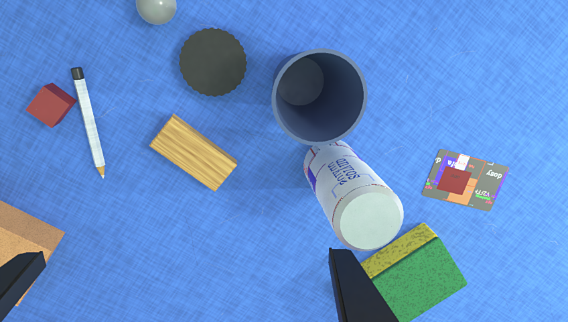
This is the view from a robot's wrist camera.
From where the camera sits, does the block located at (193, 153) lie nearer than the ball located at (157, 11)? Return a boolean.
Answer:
false
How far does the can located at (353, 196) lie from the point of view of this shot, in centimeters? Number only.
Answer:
30.9
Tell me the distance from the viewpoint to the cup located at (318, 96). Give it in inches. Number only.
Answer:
16.3
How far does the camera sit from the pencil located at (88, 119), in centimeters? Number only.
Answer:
39.0
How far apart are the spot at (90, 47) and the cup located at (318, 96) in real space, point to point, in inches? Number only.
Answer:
8.2
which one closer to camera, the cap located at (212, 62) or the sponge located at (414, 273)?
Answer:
cap
